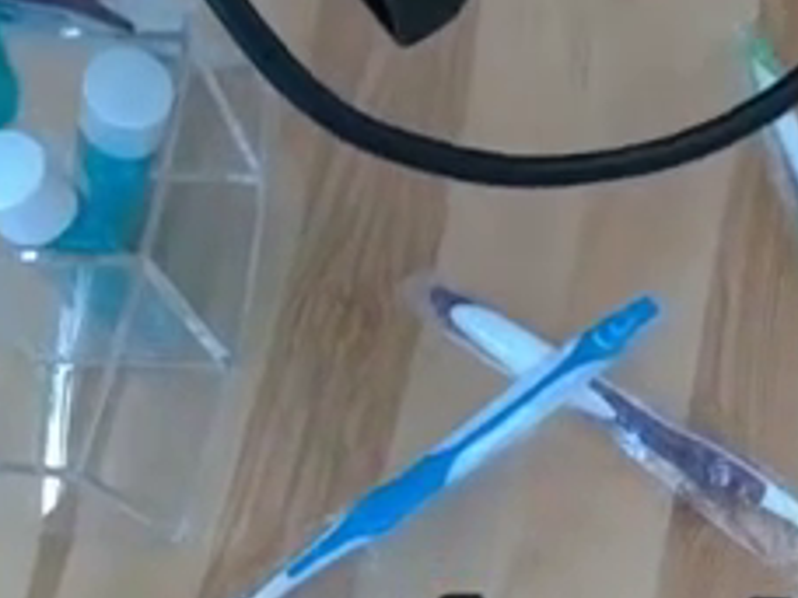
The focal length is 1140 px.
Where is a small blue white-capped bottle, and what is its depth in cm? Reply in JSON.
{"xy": [131, 78], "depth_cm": 29.4}
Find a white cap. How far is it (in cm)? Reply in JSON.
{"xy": [12, 187], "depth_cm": 28.0}
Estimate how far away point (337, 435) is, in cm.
35.4
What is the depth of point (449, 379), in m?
0.36
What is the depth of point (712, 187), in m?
0.37
